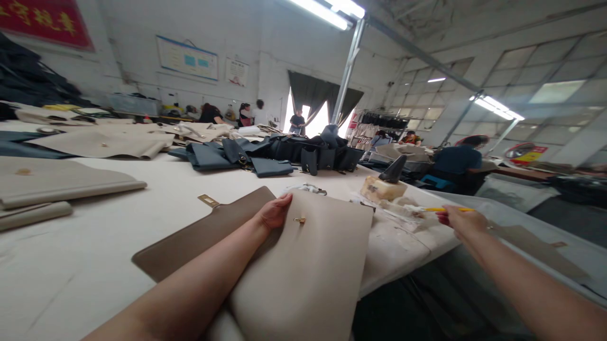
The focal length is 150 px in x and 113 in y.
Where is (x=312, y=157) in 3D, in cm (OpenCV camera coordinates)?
(3.0, -9.7, 75.2)

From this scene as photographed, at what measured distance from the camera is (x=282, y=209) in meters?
0.364

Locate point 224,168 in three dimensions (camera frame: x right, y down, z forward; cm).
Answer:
(-39.3, -2.5, 72.5)

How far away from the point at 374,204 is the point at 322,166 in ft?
1.386

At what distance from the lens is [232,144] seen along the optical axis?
0.769 m

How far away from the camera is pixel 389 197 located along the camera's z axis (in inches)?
21.56

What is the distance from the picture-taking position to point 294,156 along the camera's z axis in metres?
0.971

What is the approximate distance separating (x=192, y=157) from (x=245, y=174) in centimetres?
30.2

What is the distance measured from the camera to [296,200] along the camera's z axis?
0.346 m

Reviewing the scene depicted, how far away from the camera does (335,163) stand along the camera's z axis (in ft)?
3.128

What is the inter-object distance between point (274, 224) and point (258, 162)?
530mm

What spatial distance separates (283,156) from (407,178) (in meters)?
0.957

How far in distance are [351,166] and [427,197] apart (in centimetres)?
44.1

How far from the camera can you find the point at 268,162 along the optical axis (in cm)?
78.8

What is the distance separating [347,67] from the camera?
1229 mm

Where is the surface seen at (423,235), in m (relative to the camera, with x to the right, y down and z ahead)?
(0.332, 0.238, 0.428)

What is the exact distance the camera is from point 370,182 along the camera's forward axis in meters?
0.599

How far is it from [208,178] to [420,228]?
2.576 feet
